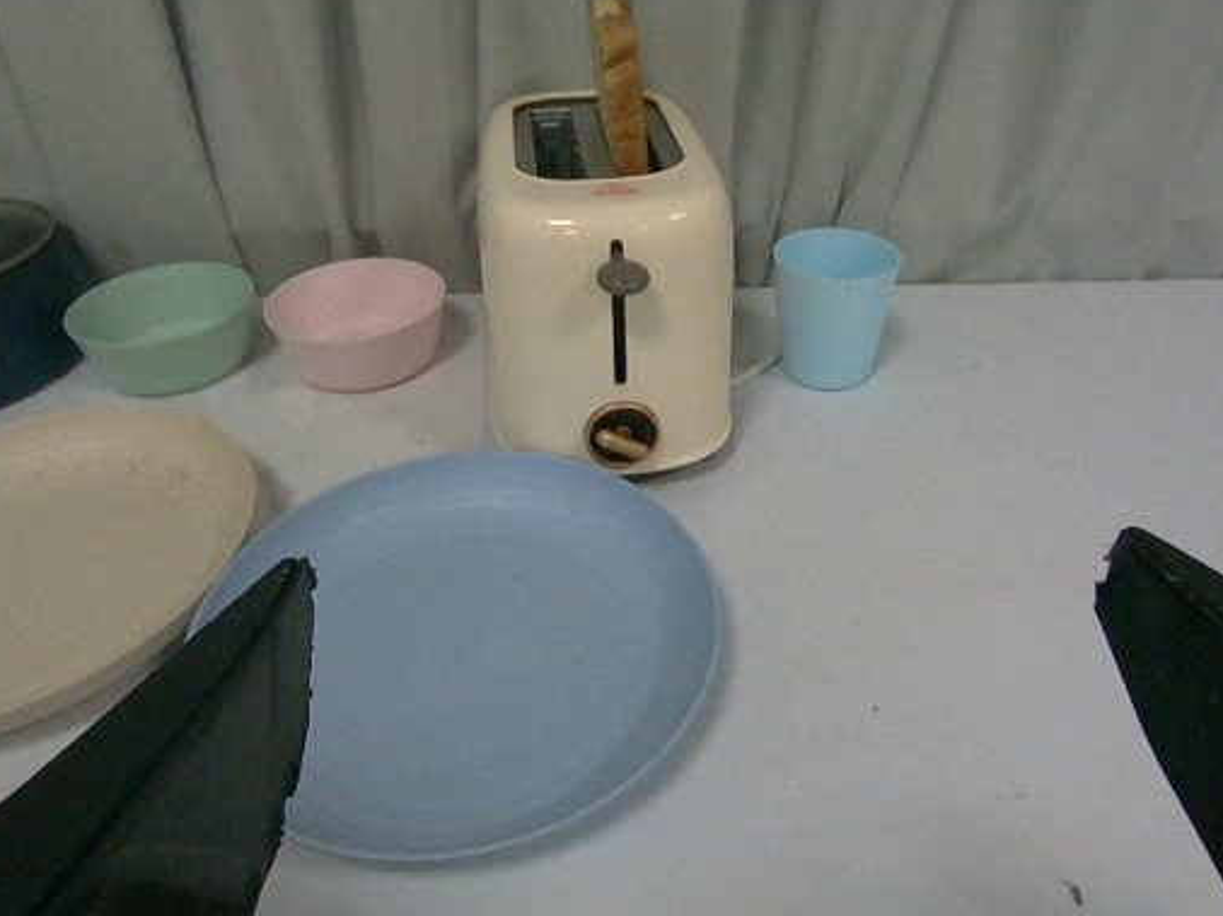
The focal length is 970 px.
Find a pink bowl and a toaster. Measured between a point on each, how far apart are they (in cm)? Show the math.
Pink bowl: at (334, 346), depth ≈ 58.7 cm
Toaster: at (607, 269), depth ≈ 45.1 cm
Offset in the image plane ≈ 16.8 cm
Depth offset = 58.7 − 45.1 = 13.6 cm
Total distance = √(offset in the image plane² + depth offset²) = √(16.8² + 13.6²) = 21.6 cm
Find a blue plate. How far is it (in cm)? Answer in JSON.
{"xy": [518, 612], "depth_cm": 44.1}
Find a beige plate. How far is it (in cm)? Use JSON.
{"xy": [18, 566], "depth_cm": 47.7}
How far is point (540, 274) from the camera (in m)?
0.47
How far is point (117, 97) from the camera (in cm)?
62.3
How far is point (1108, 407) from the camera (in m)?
0.59
